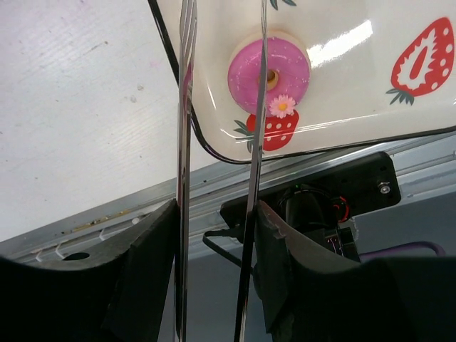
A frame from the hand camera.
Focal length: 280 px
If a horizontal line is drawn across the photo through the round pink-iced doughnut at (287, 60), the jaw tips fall below it.
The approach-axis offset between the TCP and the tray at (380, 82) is 14 cm.
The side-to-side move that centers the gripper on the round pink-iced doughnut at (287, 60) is 5 cm right.
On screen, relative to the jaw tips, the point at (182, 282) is lower.
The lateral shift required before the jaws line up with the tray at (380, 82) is 14 cm right.
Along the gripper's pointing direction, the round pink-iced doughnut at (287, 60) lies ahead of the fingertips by 12 cm.
